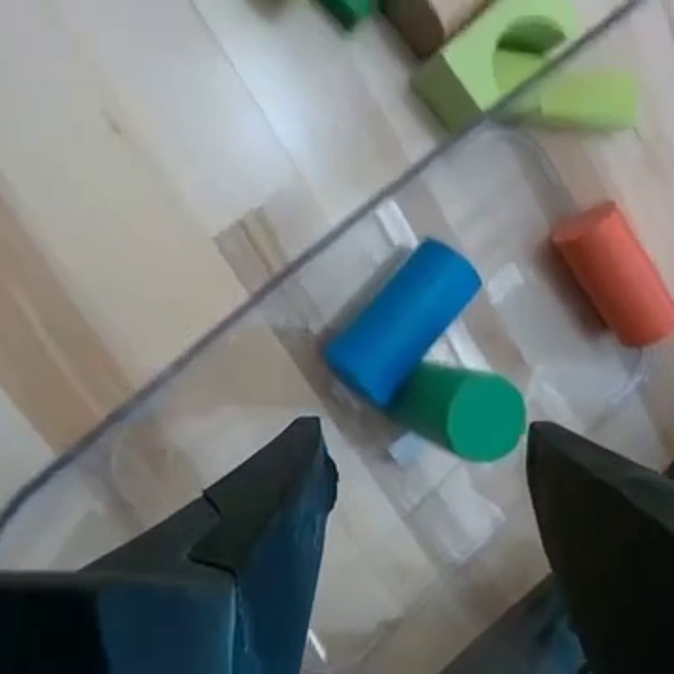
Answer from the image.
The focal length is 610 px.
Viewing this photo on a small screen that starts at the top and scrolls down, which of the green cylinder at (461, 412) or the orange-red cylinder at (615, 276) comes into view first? the orange-red cylinder
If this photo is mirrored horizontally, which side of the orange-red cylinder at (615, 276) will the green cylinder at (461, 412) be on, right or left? right
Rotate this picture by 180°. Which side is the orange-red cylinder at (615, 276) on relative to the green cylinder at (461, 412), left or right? left
